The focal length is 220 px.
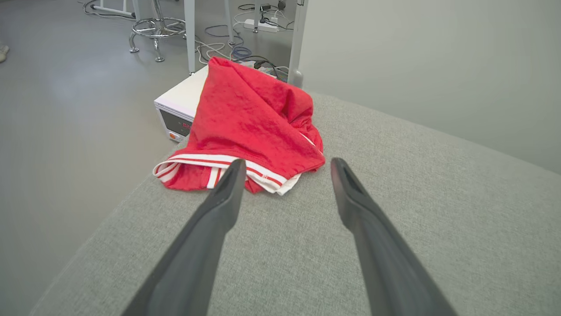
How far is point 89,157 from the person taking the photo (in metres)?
0.697

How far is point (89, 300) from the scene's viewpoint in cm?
17.8

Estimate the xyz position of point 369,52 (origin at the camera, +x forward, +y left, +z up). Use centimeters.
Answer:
(53.1, -22.6, 24.4)

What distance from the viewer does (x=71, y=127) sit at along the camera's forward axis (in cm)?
77.5

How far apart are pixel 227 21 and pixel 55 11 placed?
140.5 cm

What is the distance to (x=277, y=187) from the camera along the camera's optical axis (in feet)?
0.737

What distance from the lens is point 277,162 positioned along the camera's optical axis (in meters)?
0.236

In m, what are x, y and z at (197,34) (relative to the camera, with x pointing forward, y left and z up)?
(1.348, 0.516, 0.737)

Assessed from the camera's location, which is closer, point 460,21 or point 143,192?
point 143,192

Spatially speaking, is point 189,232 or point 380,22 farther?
point 380,22

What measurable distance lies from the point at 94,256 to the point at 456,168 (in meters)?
0.445

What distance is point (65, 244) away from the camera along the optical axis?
52.4 cm

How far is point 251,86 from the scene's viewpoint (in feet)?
0.829

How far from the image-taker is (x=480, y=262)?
0.207 m

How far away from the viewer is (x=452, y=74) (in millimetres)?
474

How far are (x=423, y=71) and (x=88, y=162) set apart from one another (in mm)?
1013

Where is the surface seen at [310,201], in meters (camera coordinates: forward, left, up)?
(0.241, -0.035, -0.058)

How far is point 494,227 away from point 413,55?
404 millimetres

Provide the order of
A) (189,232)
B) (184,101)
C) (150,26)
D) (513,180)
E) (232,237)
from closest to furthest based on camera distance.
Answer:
(189,232) → (232,237) → (513,180) → (184,101) → (150,26)

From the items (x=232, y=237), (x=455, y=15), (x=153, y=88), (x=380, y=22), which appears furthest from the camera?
(x=153, y=88)

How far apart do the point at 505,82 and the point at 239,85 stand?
1.862 feet

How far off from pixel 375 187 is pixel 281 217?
0.395ft

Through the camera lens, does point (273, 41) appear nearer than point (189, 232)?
No
